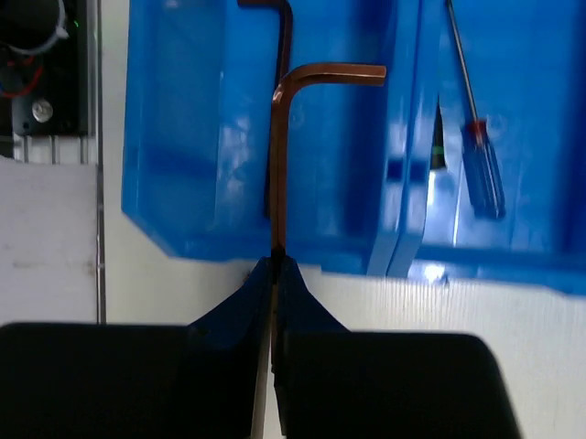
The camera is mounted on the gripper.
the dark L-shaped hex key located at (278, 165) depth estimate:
12 centimetres
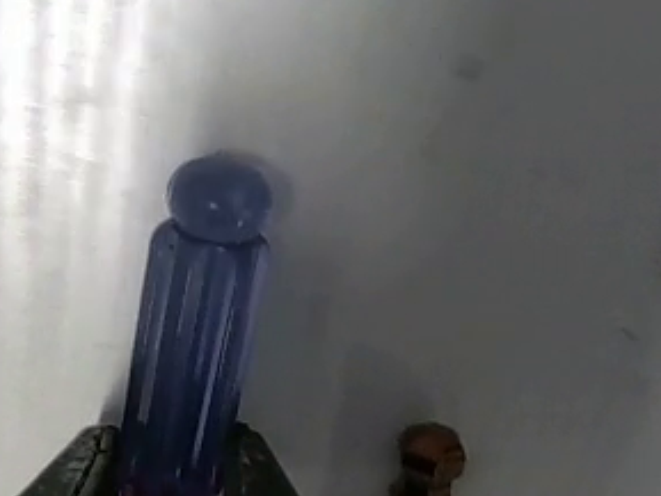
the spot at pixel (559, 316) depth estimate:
14 centimetres
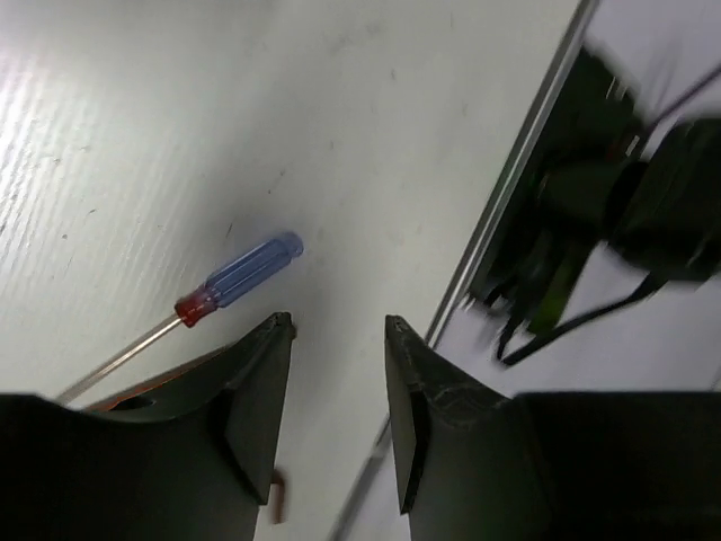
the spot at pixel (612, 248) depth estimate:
26 centimetres
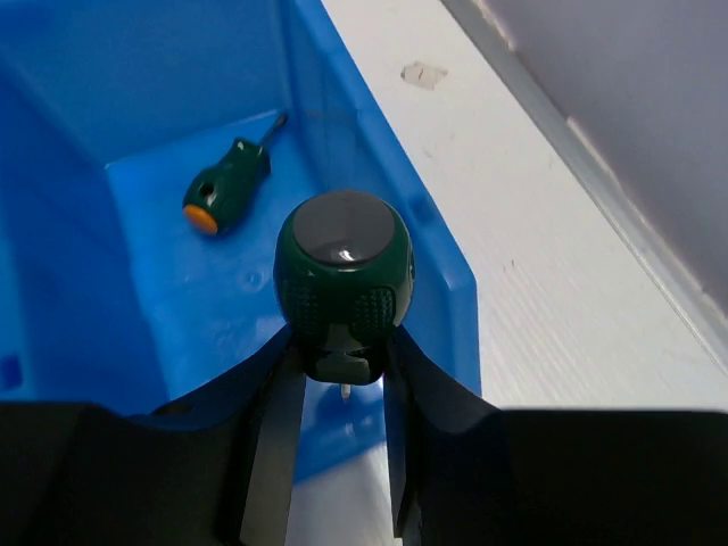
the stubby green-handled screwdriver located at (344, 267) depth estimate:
10 centimetres
